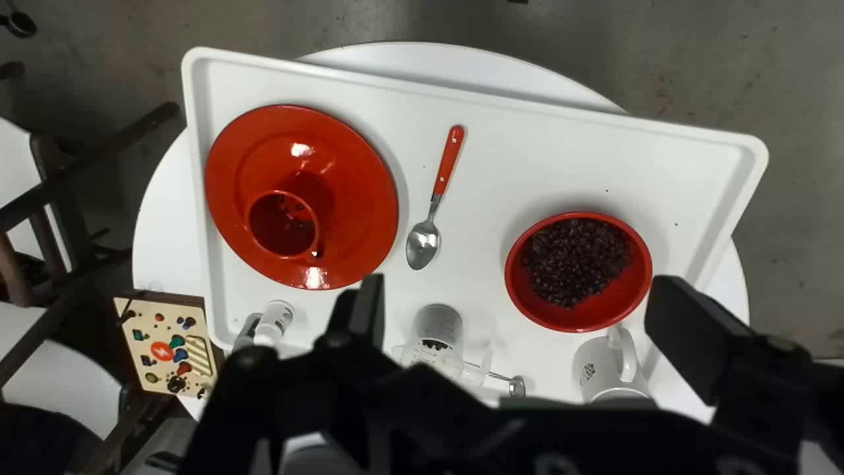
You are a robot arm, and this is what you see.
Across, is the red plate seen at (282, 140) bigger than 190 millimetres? yes
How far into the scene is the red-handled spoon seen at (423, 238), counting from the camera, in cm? 62 centimetres
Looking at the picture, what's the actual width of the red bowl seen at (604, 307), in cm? 17 centimetres
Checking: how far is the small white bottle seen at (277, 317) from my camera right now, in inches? 28 inches
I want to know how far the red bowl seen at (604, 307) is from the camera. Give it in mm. 598 millimetres
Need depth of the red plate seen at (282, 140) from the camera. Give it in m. 0.60 metres
